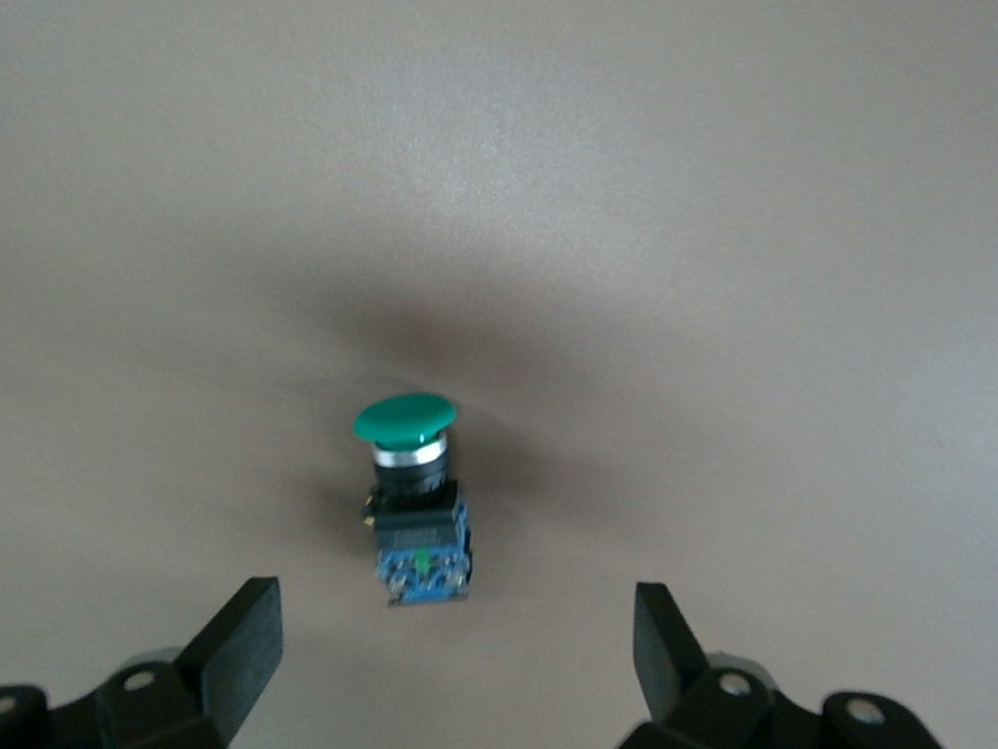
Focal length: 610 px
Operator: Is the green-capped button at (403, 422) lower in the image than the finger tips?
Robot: no
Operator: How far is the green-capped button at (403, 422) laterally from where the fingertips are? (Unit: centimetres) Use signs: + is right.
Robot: -2.5
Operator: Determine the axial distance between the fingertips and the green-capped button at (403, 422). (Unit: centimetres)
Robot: 6.4
